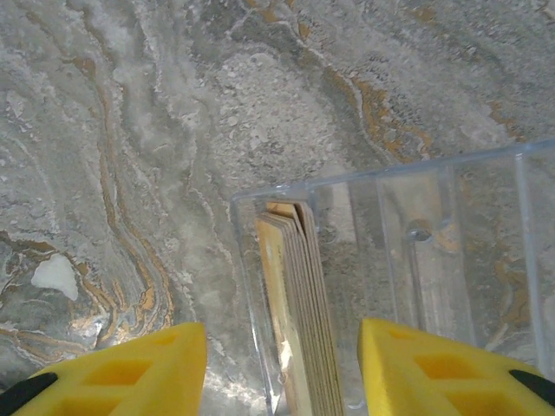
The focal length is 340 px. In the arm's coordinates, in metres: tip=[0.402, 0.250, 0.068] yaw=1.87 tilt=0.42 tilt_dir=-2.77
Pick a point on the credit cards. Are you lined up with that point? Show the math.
Credit cards: pixel (299, 295)
Where the gripper would land: (282, 336)
Gap right in the image: about 0.005 m
Gap up in the image: about 0.012 m
Image right, in the arm's axes = (cos(yaw), sin(yaw)) = (cos(1.87), sin(1.87)) = (-0.295, 0.956)
Image up, in the arm's axes = (-sin(yaw), cos(yaw)) = (-0.956, -0.295)
Move = gap right * image right + gap up * image up = 0.005 * (-0.295, 0.956) + 0.012 * (-0.956, -0.295) = (-0.013, 0.001) m
Goal = tip + move = (0.402, 0.250) + (-0.013, 0.001) = (0.389, 0.251) m
Length of the move = sqrt((-0.013)^2 + 0.001^2) = 0.013 m
Lined up (within 0.02 m)? 0.013 < 0.02, so yes
